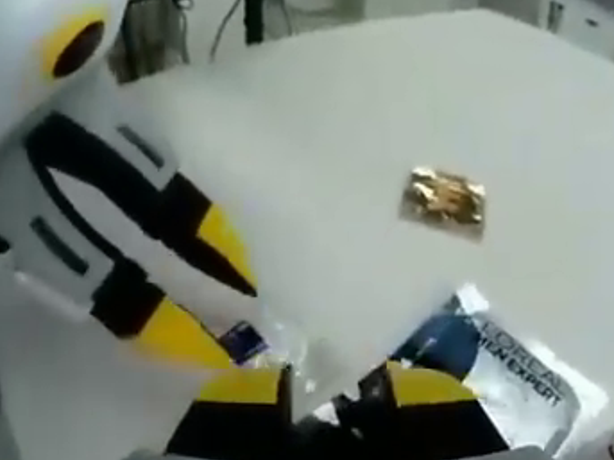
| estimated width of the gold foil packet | 7 cm |
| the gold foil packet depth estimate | 29 cm |
